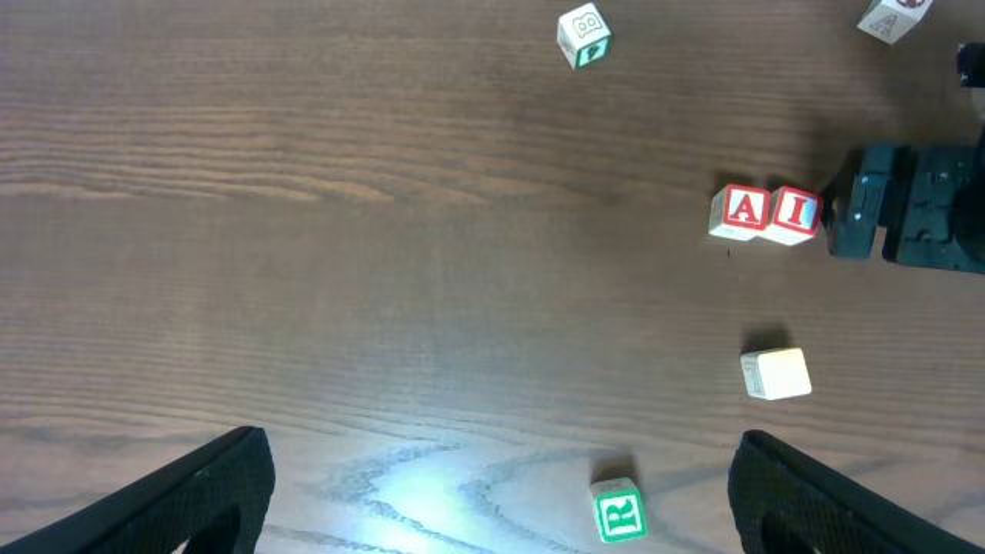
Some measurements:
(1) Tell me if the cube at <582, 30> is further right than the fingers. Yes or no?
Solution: Yes
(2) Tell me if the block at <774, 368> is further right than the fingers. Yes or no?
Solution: Yes
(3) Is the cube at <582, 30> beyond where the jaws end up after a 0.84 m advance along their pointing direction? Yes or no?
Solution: No
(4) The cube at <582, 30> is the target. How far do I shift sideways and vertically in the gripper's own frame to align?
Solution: 64 mm to the right / 74 mm up
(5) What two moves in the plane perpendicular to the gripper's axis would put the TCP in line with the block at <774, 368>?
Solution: 184 mm to the right / 126 mm down
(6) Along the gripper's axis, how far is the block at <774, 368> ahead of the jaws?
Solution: ~198 mm
